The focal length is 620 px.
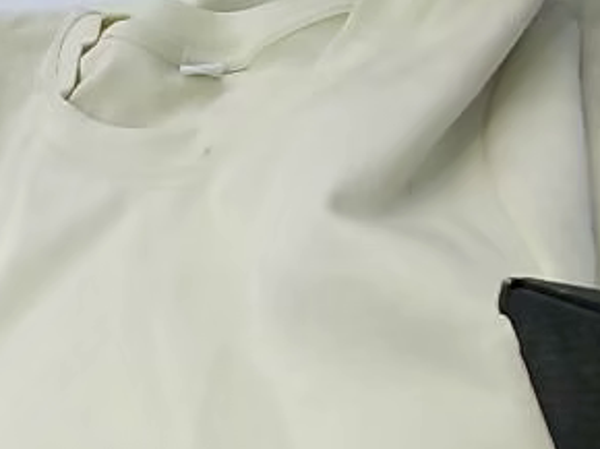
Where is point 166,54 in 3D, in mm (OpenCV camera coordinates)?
(-58, -73, 275)

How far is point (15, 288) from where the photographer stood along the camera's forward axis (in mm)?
216

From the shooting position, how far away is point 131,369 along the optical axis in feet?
0.576

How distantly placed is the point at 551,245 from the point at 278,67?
13.9cm

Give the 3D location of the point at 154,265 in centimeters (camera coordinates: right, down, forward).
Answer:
(-4.8, 1.4, 20.3)

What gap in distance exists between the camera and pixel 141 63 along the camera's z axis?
0.272 metres

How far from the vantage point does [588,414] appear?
0.080 m

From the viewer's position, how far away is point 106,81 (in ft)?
0.887

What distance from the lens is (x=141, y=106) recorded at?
0.265 metres

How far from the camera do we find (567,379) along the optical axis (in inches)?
3.35

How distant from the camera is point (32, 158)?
0.264 metres

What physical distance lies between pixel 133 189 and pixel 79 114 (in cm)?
5.5

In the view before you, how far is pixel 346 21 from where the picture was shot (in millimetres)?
254

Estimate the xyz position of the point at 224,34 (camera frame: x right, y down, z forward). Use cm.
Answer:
(-3.3, -8.1, 27.7)
